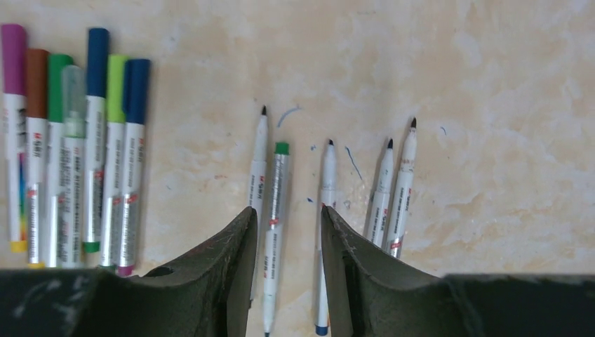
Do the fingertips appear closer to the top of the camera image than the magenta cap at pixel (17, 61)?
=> No.
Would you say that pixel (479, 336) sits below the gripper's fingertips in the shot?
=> Yes.
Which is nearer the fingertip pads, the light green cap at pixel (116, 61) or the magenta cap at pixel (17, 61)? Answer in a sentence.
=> The light green cap is nearest.
